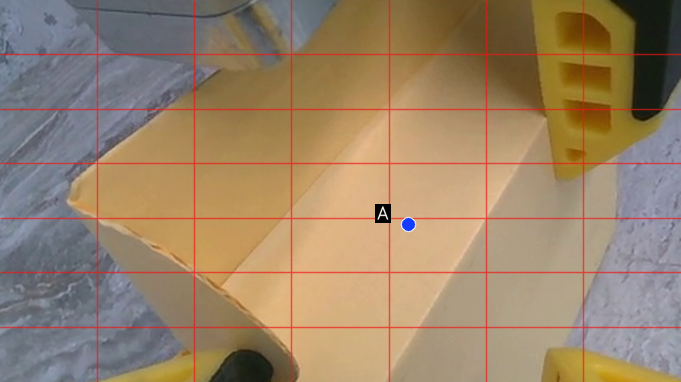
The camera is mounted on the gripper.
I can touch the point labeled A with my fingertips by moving 0.003m to the right, 0.011m up and 0.031m forward.
